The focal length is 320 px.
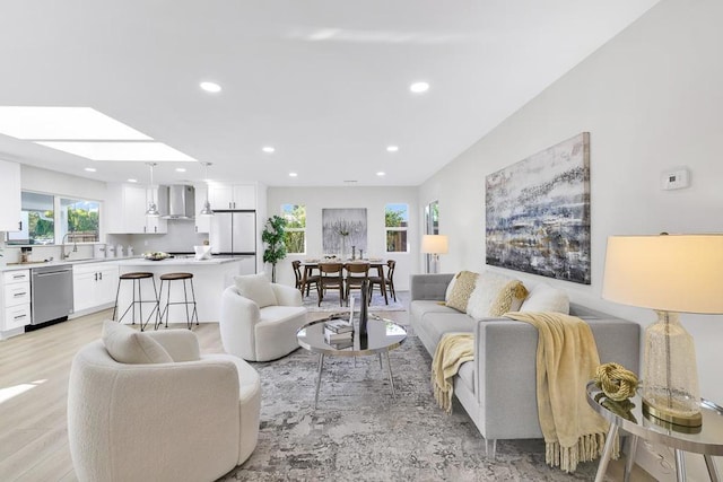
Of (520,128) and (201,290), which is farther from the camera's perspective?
(201,290)

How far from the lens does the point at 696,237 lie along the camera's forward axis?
1098 mm

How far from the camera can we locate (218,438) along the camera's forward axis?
1.66 meters

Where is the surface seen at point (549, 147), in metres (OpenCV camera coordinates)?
(1.53, -0.76, 2.61)

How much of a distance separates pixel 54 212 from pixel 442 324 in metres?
6.81

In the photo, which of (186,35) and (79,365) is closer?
(79,365)

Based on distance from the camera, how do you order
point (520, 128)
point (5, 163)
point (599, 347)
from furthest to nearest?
point (5, 163)
point (520, 128)
point (599, 347)

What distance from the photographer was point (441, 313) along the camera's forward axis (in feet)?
10.9

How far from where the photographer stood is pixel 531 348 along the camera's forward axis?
70.6 inches

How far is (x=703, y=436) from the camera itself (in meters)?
1.13

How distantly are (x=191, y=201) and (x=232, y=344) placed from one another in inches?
196

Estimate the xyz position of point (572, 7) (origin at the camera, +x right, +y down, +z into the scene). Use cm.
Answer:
(112, -124, 170)

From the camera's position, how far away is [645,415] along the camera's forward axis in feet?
4.09

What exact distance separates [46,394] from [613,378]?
4.03m

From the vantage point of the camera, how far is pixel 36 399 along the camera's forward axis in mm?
2625

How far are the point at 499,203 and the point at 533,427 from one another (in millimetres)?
2217

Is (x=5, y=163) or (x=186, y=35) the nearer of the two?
(x=186, y=35)

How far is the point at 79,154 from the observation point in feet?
15.5

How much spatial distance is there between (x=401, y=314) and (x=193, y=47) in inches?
176

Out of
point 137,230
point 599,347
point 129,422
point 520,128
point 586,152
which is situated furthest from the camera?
point 137,230

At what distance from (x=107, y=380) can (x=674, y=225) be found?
2839 mm

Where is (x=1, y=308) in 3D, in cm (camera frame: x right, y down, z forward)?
(-477, 90, 424)

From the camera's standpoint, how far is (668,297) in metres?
1.12
